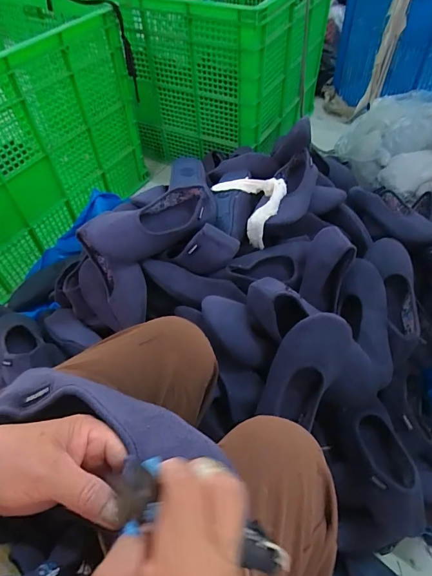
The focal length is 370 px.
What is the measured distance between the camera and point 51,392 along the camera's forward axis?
0.300 m

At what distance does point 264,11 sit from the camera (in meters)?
0.936

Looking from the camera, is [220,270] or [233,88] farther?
[233,88]

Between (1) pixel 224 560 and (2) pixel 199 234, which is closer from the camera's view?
(1) pixel 224 560

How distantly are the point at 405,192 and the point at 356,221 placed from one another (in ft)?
1.020

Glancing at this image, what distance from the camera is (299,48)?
48.90 inches

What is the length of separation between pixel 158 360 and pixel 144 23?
114.9 cm

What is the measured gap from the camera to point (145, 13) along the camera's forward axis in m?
1.073

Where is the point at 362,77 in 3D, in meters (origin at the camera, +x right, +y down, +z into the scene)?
(0.670, -0.962, 1.679)

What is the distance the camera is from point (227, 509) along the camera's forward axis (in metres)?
0.187

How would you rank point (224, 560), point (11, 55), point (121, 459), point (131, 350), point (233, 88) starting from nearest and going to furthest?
1. point (224, 560)
2. point (121, 459)
3. point (131, 350)
4. point (11, 55)
5. point (233, 88)

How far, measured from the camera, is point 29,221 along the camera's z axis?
1.022 meters

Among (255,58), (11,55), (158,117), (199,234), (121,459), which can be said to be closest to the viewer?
(121,459)

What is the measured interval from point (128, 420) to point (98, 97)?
1.061 meters

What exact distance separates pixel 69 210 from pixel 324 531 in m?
1.075

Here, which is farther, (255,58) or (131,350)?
(255,58)

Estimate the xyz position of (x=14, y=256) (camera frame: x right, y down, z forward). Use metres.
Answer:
(-0.564, -0.089, 1.028)

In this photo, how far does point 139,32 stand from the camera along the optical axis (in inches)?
45.21

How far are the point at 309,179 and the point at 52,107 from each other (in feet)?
2.261

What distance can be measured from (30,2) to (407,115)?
1267mm

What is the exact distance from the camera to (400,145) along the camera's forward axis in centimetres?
115.0

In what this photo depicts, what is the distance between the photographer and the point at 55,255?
3.508 feet

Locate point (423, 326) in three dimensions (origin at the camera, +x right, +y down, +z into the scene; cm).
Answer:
(43.4, 8.2, 77.0)
